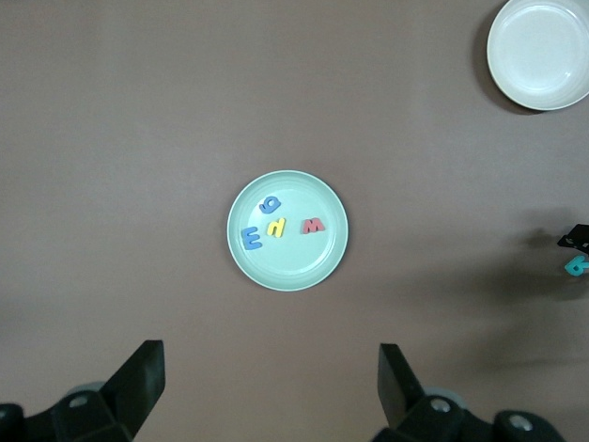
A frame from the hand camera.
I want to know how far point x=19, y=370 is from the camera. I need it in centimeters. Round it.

64 centimeters.

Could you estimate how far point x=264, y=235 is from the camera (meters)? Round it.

0.62 meters.

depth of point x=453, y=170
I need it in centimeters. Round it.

63 centimeters.

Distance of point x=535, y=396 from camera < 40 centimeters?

No.

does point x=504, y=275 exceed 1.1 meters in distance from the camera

No.

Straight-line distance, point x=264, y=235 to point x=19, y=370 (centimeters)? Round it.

50 centimeters.

